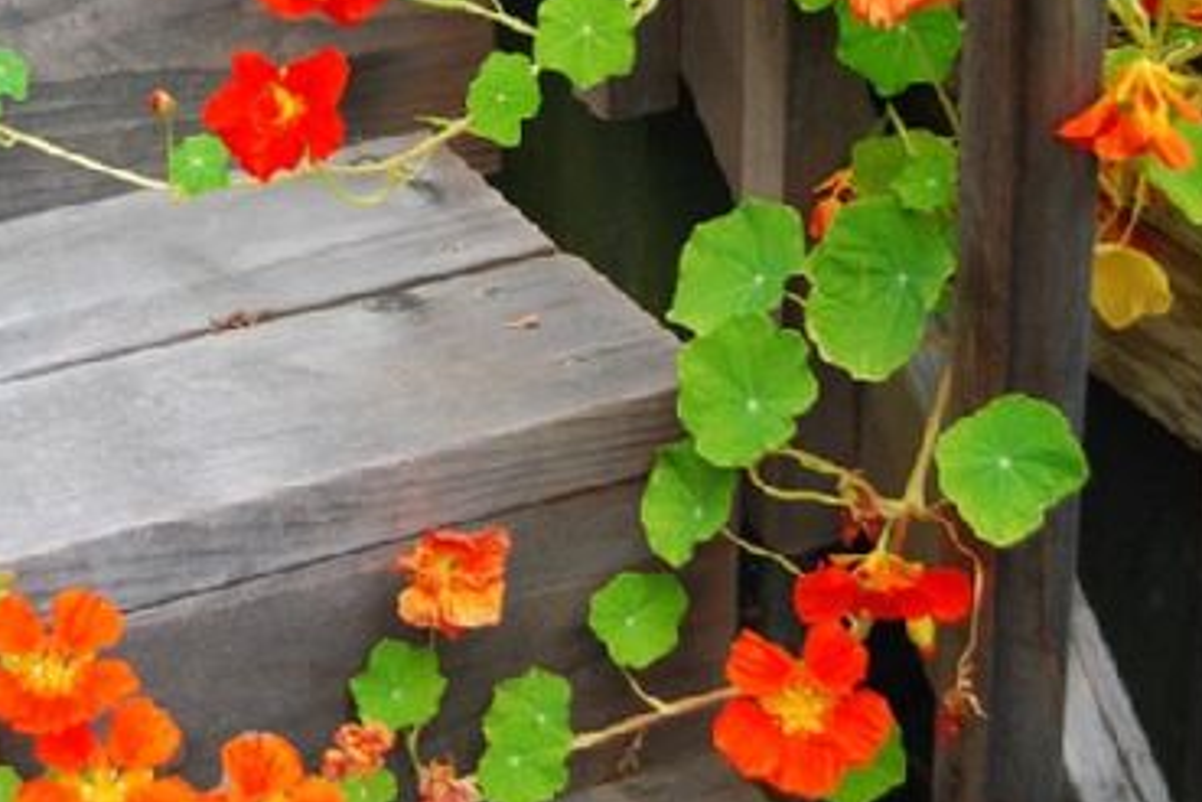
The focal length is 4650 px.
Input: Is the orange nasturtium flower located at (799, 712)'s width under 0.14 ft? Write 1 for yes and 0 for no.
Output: 0
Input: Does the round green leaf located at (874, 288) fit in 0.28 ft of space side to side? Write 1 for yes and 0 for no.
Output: 1
